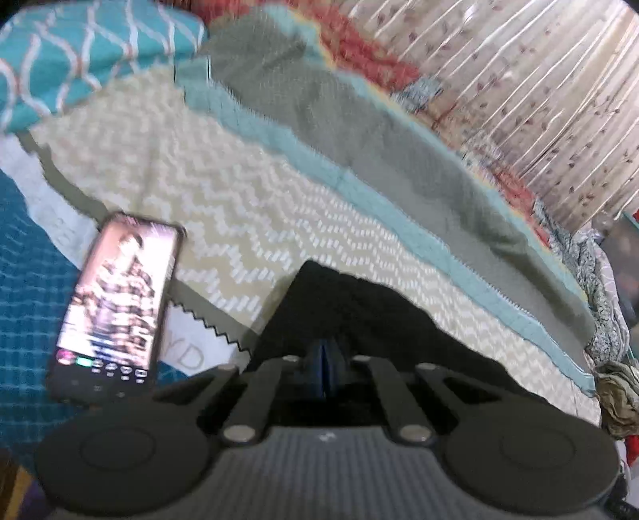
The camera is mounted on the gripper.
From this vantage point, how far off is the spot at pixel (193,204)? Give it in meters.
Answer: 0.276m
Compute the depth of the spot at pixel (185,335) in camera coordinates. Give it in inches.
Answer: 7.5in
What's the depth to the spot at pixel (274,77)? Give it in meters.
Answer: 0.520m
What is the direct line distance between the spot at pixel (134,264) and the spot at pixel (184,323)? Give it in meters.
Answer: 0.063m
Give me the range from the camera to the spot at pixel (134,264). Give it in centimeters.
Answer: 19.6cm
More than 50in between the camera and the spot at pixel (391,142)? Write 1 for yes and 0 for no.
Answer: 0
